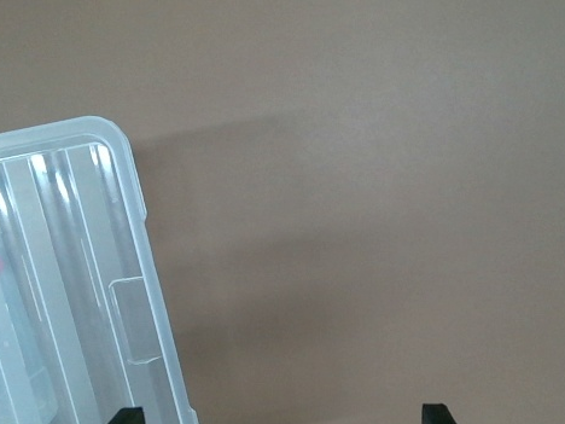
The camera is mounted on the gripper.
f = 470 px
Give me the range from the camera to the surface at x=162, y=271. (in cm) Number only.
=> 63.5
What is the distance between the camera and the surface at x=370, y=349 in cm? Number only.
=> 61.6
Estimate depth: the surface at x=232, y=12. (in cm) Number only.
=> 60.2
Tell me how far into the scene the surface at x=399, y=64 sits, measured from the camera. (in cm) Number only.
=> 58.8
